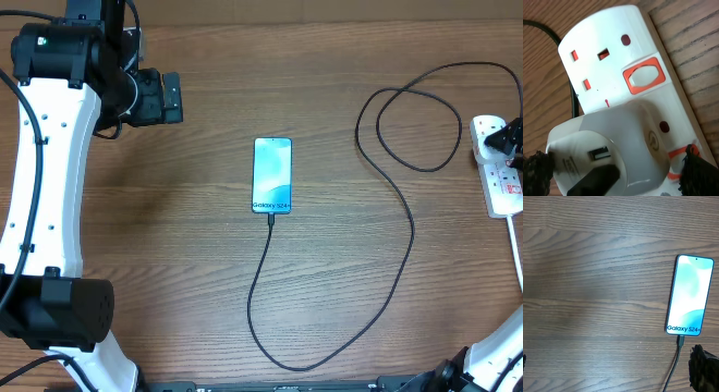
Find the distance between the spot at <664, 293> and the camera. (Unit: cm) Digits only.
35.4
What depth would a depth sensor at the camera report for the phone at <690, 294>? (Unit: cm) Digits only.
35.5
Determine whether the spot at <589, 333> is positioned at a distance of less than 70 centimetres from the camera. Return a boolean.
true
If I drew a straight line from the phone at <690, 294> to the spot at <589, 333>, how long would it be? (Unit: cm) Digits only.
21.0
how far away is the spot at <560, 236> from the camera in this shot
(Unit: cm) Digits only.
30.3
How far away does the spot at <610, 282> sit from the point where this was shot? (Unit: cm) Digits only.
33.1
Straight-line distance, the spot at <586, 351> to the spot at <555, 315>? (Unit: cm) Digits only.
9.4
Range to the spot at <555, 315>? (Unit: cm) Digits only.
32.1
